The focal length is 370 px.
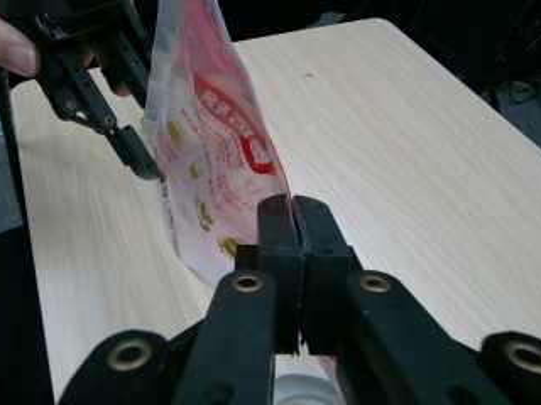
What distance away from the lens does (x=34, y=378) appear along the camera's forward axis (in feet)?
1.117

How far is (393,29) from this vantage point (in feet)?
2.048

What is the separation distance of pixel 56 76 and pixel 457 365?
0.234m

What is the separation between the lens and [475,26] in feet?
4.354

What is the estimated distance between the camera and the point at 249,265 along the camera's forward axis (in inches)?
3.42

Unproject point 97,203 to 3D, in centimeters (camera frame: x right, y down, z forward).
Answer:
(-17.4, 0.1, 36.2)

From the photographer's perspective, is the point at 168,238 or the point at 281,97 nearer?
the point at 168,238

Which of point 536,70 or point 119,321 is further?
point 536,70

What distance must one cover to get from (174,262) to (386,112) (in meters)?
0.339

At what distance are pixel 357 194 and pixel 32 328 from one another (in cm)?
36.0

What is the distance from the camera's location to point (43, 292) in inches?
12.02

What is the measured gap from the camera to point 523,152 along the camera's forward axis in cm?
47.6

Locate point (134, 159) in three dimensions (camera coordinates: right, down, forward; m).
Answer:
(-0.087, -0.027, 0.231)

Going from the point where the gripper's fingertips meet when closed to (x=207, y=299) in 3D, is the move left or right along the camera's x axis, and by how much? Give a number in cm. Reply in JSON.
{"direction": "left", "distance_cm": 6.0}

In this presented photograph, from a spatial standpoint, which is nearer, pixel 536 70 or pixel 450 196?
pixel 450 196

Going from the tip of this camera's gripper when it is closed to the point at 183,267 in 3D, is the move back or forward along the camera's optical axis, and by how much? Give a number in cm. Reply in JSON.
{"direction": "forward", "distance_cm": 22.1}

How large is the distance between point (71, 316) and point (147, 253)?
8.0 cm

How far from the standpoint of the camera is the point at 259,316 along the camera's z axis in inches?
2.47

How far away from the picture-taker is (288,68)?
52.8cm

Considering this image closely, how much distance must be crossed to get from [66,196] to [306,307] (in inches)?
14.02

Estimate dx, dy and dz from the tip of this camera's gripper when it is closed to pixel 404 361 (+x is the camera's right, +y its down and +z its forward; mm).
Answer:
(14, 17, -59)

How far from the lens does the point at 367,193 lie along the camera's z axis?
40.9cm

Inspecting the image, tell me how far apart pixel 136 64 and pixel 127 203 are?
169 mm

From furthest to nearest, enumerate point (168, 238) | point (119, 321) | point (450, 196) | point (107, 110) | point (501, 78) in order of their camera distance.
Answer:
point (501, 78)
point (450, 196)
point (168, 238)
point (119, 321)
point (107, 110)

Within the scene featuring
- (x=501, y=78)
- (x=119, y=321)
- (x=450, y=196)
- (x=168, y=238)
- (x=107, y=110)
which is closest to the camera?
(x=107, y=110)

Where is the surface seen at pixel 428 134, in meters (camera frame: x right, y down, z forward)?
(0.203, -0.088, 0.478)

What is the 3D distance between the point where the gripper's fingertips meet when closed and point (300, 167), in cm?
31.2
